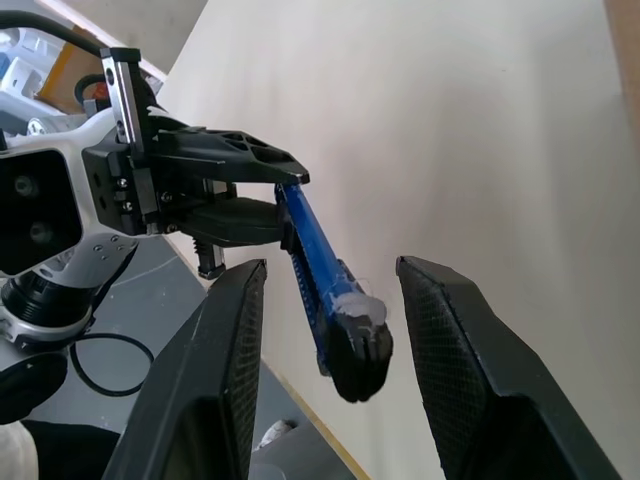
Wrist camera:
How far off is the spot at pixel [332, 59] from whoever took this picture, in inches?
about 13 inches
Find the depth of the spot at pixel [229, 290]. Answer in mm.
about 77 millimetres
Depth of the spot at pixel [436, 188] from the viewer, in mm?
about 210 millimetres
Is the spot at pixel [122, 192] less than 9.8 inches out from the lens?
yes
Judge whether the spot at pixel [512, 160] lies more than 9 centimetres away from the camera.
yes
